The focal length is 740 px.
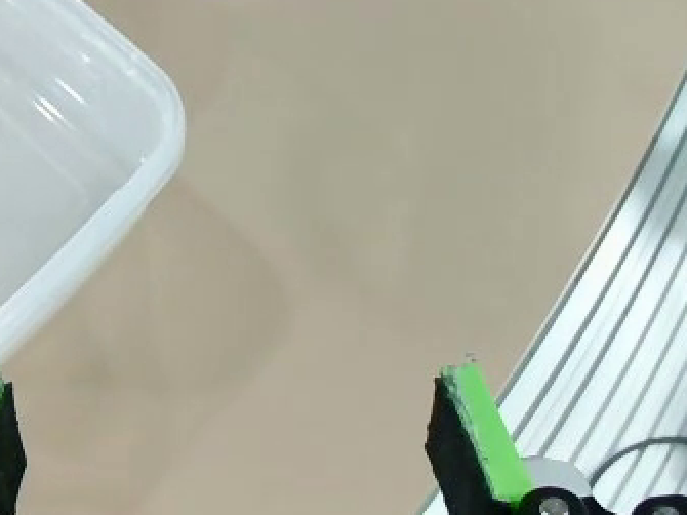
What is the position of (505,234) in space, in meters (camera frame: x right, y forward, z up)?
(0.113, 0.508, 0.014)

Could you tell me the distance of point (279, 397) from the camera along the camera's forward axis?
43.6 cm

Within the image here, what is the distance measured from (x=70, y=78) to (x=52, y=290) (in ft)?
0.514

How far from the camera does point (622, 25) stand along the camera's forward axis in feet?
1.984

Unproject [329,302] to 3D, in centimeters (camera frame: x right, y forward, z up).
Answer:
(-0.9, 46.2, -2.8)

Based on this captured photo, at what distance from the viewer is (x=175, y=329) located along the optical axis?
432 mm

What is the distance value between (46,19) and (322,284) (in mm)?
230

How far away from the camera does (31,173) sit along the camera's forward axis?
436mm

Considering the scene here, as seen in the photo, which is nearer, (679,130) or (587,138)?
(587,138)

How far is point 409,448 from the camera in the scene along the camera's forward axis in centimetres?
44.6

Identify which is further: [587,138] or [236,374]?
[587,138]

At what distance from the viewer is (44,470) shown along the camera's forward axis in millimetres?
387

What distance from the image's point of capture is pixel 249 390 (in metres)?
0.433

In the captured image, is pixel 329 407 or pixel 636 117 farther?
pixel 636 117

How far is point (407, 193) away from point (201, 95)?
153mm

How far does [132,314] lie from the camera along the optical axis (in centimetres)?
42.8

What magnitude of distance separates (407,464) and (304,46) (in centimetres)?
29.3

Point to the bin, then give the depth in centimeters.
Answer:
(171, 130), 34.9 centimeters
